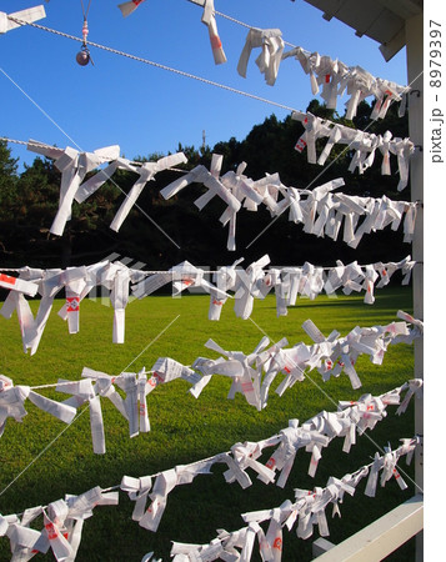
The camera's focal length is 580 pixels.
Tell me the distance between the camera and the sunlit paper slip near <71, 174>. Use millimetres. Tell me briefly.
Approximately 609 mm.

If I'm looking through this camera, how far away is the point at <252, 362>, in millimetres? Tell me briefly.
The camera is 756 mm from the point at <252, 362>.

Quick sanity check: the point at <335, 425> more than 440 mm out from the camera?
yep

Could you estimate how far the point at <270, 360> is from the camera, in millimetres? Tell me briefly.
The point at <270, 360> sits about 780 mm away.

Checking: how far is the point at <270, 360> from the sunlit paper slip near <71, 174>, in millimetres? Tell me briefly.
~358 mm

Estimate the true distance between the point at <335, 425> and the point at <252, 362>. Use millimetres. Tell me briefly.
The distance is about 204 mm.

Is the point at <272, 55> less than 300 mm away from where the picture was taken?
nope

